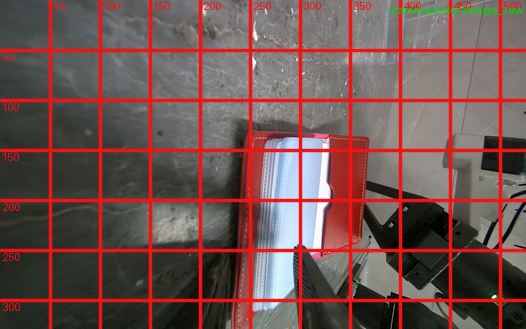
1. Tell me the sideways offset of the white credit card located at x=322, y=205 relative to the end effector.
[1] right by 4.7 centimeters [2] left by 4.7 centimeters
[1]
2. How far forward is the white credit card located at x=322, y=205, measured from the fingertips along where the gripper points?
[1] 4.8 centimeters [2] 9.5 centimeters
[1]
